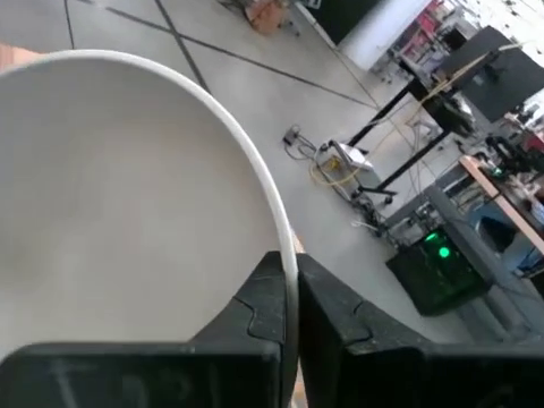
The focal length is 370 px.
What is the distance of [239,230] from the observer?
4.92 inches

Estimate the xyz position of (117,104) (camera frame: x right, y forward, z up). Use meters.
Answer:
(-0.053, 0.123, 0.034)

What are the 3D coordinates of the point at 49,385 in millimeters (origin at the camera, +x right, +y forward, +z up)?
(-21, 34, -18)

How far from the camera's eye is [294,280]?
0.089 meters

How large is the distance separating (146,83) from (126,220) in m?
0.059

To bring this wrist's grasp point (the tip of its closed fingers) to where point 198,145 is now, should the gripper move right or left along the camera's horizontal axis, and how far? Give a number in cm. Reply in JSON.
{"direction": "left", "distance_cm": 3.0}

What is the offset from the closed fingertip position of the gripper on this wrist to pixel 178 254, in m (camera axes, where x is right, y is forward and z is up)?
(-0.041, 0.031, -0.001)

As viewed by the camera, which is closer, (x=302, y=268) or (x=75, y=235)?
(x=302, y=268)

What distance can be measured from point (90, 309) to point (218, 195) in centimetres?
7.3

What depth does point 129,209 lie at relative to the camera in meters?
0.144

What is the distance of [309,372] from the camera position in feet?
0.266

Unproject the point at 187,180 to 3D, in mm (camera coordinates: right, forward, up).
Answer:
(-31, 132, 8)

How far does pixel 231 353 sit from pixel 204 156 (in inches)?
3.82

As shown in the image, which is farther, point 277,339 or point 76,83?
point 76,83

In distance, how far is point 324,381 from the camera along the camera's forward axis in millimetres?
69

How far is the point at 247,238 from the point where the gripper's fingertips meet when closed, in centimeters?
2.0

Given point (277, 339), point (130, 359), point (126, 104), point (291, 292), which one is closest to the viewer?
point (130, 359)

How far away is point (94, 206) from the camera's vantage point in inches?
5.75

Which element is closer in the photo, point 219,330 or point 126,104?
point 219,330

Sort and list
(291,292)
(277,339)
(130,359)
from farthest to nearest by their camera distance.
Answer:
(291,292)
(277,339)
(130,359)

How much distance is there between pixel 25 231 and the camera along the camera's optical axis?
144mm

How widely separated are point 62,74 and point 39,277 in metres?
0.085

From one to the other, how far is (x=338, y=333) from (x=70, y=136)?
4.73 inches

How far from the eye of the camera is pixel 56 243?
149mm

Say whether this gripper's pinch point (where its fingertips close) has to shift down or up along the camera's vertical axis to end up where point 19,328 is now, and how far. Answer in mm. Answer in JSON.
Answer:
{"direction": "down", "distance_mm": 31}

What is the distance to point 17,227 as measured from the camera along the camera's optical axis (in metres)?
0.142

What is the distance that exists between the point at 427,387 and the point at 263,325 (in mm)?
32
